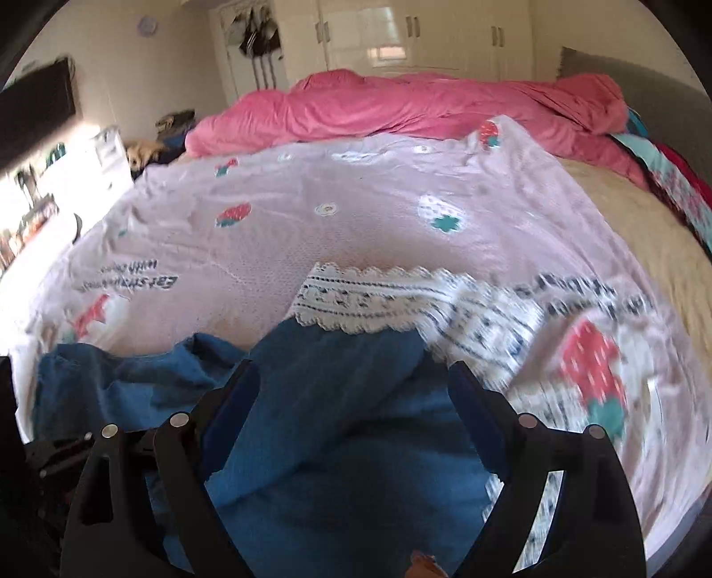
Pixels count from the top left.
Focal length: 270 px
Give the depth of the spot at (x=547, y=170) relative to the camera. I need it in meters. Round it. About 0.31 metres.
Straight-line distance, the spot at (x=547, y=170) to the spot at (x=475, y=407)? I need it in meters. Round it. About 0.41 metres.
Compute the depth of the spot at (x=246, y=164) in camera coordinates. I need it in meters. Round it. About 0.52 metres.
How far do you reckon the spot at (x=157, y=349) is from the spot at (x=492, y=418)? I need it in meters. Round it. About 0.28 metres.
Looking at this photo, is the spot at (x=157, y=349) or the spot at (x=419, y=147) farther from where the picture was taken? The spot at (x=419, y=147).
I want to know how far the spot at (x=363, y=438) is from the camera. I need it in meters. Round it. About 0.14 metres.
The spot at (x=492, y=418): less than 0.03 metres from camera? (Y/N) N.
